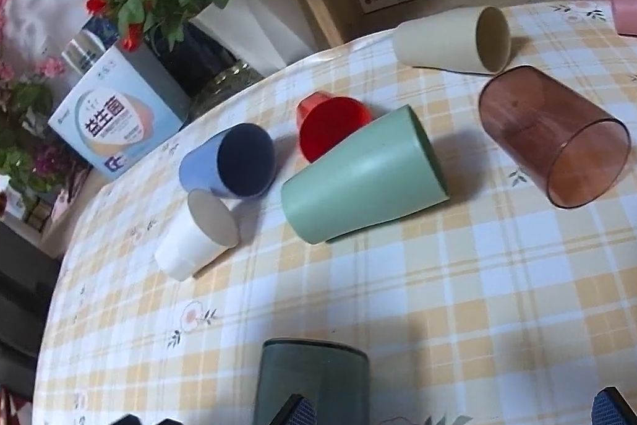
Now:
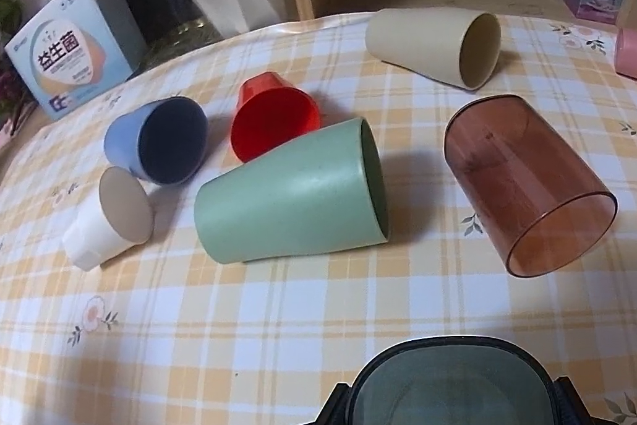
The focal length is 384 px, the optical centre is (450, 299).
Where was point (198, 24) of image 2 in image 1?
[234, 71]
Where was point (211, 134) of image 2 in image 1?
[278, 152]
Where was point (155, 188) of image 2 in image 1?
[236, 203]
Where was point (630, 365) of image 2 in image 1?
out of view
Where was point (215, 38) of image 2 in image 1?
[256, 79]
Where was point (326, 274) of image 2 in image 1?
[401, 237]
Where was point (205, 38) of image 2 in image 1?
[245, 81]
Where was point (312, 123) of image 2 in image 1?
[366, 119]
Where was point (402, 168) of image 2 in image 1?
[450, 146]
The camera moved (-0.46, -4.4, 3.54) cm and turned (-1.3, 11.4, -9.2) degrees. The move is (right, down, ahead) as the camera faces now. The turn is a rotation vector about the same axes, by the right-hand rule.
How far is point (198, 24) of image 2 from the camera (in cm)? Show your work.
In image 1: (234, 71)
Lens distortion: too large to triangulate
Depth ~ 44.2 cm
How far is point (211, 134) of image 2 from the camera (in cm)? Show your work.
In image 1: (278, 152)
Lens distortion: too large to triangulate
Depth ~ 27.3 cm
